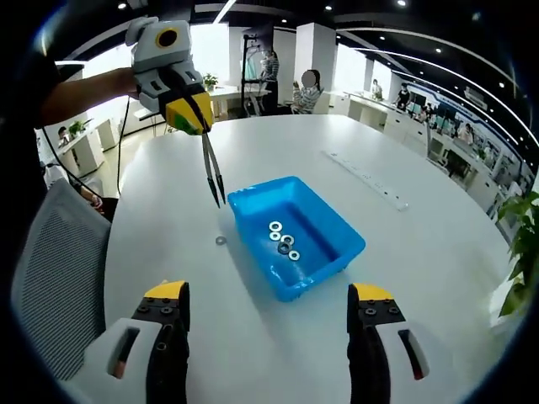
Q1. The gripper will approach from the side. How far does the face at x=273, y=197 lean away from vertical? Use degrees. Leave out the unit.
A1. 10

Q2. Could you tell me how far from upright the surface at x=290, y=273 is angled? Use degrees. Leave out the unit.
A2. 89

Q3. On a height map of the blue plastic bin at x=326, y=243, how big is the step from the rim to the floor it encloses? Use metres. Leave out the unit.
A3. 0.05

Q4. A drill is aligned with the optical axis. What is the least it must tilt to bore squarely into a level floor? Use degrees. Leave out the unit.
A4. 49

